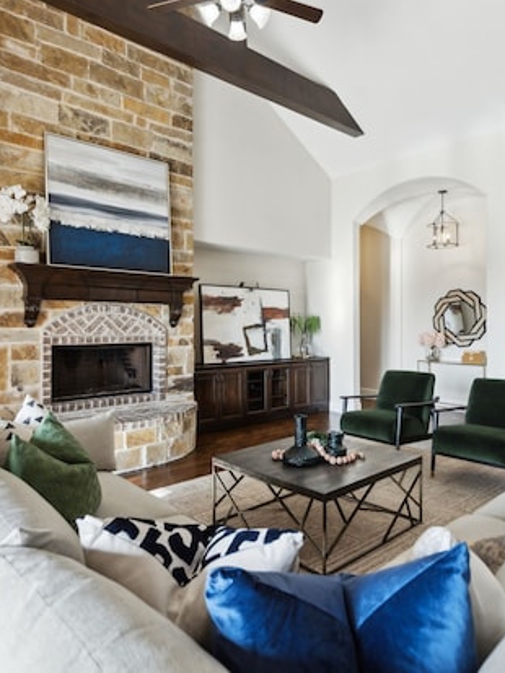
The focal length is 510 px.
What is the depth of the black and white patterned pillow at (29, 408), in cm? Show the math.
Opposite edges: (32, 394), (16, 426)
Real size ≈ 18.2 cm
Apparent size = √((32 - 16)² + (426 - 394)²) = 36 px
Depth = focal length × real size / apparent size = 510 × 18.2 / 36 = 257.8 cm
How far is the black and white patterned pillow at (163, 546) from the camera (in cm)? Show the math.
Opposite edges: (103, 525), (214, 535)
Real size ≈ 27.6 cm
Apparent size = √((214 - 103)² + (535 - 525)²) = 111 px
Depth = focal length × real size / apparent size = 510 × 27.6 / 111 = 126.8 cm
